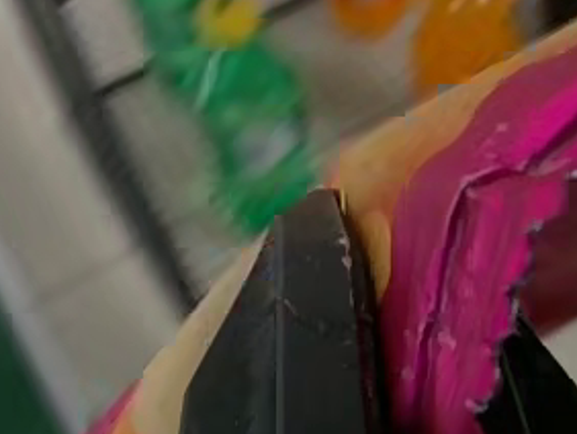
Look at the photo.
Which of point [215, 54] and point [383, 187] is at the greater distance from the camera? point [215, 54]
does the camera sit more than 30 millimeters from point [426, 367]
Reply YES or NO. YES
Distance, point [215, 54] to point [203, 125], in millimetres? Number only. 41
